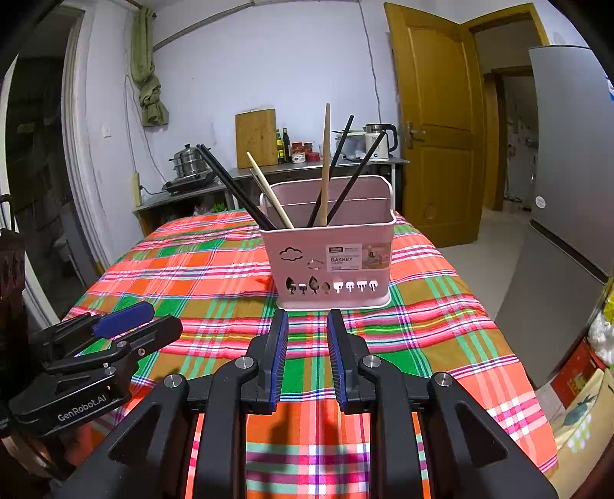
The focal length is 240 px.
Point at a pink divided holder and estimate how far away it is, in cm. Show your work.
Location: (337, 265)
Edges: (265, 247), (392, 240)
Span in the image = √((392 - 265)² + (247 - 240)²) = 127 px
Actual span ≈ 13.5 cm
Depth = focal length × actual span / span in the image = 240 × 13.5 / 127 = 25.5 cm
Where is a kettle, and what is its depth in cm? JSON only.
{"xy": [372, 130], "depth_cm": 123.5}
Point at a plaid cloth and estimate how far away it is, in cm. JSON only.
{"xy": [203, 271], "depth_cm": 40.0}
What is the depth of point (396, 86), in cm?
141.1
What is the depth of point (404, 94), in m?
1.17
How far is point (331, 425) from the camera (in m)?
0.15
